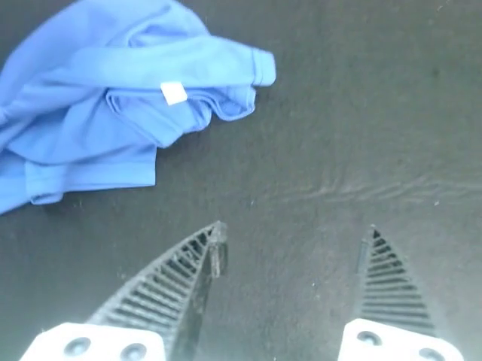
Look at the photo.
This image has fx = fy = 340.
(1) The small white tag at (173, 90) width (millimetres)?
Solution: 14mm
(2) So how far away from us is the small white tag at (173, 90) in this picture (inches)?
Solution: 9in
